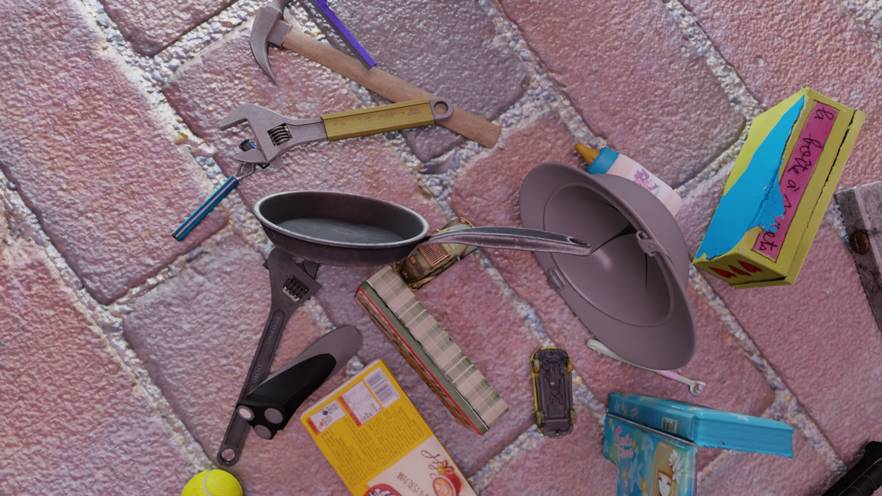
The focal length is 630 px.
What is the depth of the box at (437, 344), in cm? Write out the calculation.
Edge pixels: (369, 277), (492, 425)
Physical size: about 21.3 cm
Size in the image = sqrt((492 - 369)^2 + (425 - 277)^2) = 192 px
Distance from the camera = focal length * physical size / size in the image = 630 * 21.3 / 192 = 69.9 cm
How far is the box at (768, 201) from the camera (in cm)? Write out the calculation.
Edge pixels: (819, 92), (735, 287)
Physical size: about 25.4 cm
Size in the image = sqrt((819 - 735)^2 + (287 - 92)^2) = 212 px
Distance from the camera = focal length * physical size / size in the image = 630 * 25.4 / 212 = 75.5 cm
